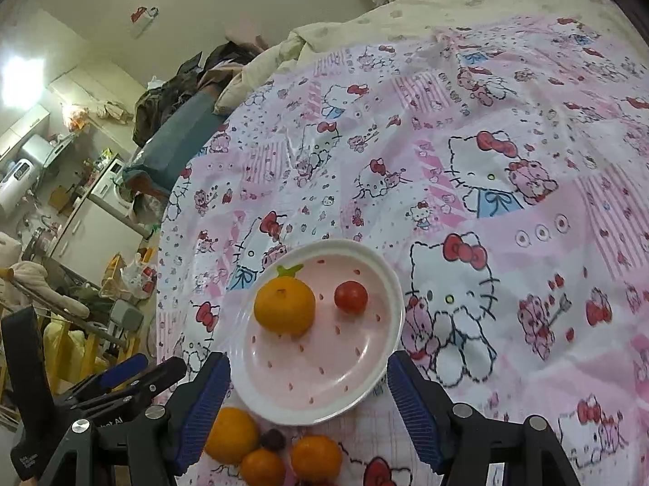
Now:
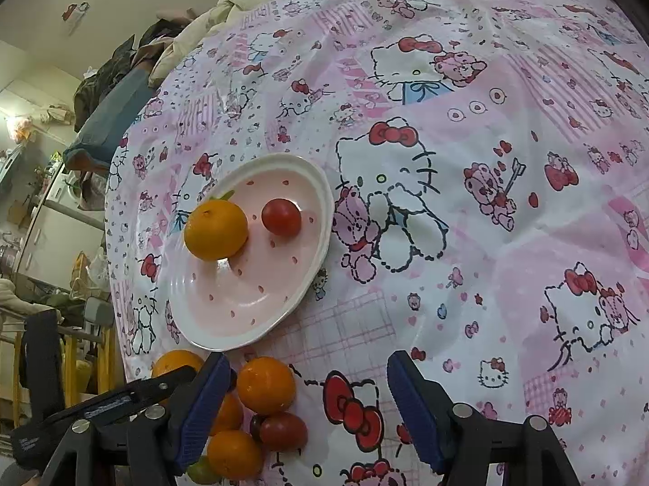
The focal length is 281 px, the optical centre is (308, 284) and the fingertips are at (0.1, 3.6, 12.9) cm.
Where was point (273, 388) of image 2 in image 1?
[322, 462]
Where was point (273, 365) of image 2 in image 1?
[328, 445]
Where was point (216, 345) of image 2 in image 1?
[271, 414]
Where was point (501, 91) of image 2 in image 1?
[566, 219]
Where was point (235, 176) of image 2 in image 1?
[306, 252]
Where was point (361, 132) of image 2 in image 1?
[435, 240]
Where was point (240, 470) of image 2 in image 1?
out of view
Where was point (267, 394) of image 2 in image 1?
[316, 465]
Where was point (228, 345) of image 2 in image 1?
[286, 420]
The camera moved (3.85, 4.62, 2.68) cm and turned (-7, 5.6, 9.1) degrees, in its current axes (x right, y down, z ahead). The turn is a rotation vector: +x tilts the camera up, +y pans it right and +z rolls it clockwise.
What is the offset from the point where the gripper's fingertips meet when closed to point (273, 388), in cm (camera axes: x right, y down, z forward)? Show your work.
In image 1: (322, 462)
Lens distortion: too large to triangulate
Depth by eye ≈ 17.9 cm
Right of the camera ≈ -2.4 cm
Down from the camera ≈ 7.0 cm
Offset = (right, down, depth) - fingertips = (-2.4, 7.0, 17.9) - (0.1, 3.6, 12.9) = (-2.5, 3.4, 5.0) cm
Between the fingers? no
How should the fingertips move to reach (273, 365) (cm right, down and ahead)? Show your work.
In image 1: (328, 445)
Lens distortion: too large to triangulate
Depth by eye ≈ 18.9 cm
Right of the camera ≈ -2.4 cm
Down from the camera ≈ 5.6 cm
Offset = (right, down, depth) - fingertips = (-2.4, 5.6, 18.9) - (0.1, 3.6, 12.9) = (-2.5, 2.0, 6.0) cm
Between the fingers? no
